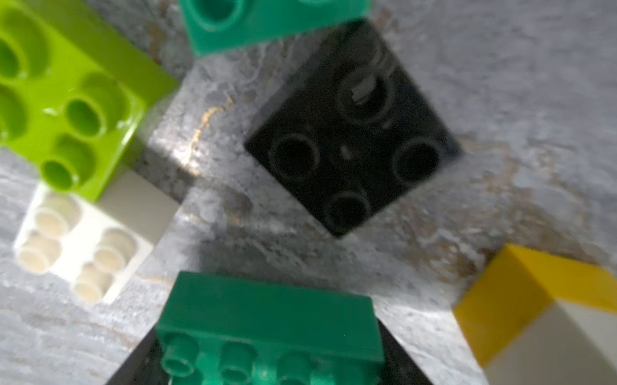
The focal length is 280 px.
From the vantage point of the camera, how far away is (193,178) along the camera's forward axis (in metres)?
0.08

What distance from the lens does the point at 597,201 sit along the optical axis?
0.09 meters

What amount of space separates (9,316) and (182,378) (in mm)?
108

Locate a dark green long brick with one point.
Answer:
(267, 312)

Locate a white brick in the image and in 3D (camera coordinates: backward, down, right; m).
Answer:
(88, 243), at (-0.070, 0.013, -0.061)

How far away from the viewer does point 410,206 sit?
3.51 inches

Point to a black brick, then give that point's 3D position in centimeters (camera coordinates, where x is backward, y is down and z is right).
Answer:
(353, 131), at (-5.6, -1.1, 0.8)

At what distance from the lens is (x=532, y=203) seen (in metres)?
0.09

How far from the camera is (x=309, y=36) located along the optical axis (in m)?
0.07

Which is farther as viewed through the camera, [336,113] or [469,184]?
[469,184]

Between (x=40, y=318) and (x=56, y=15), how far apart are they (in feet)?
0.44

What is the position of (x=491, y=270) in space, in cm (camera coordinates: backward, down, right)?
(-10.0, 2.3, 5.7)

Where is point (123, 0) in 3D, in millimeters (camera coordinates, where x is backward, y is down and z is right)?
(-59, -43, -44)

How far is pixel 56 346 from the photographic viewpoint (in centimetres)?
12.7

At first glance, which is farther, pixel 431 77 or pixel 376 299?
pixel 376 299

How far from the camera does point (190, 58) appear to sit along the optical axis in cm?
6.6

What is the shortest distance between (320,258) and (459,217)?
0.144 ft

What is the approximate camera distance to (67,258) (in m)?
0.07

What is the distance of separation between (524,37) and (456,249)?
0.06 metres
